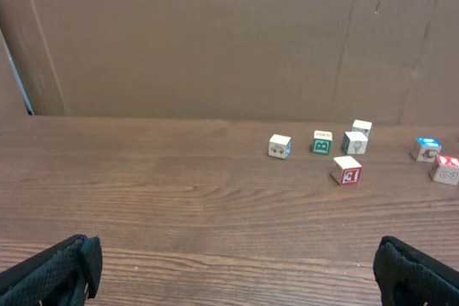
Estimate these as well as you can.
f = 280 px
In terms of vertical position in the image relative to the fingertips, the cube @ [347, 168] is further up.
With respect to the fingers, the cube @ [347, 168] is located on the right.
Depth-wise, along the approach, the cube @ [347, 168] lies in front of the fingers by 11 inches.
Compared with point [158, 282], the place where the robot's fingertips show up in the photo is higher.
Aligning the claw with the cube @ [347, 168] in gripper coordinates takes 7 inches to the right and 5 inches down.
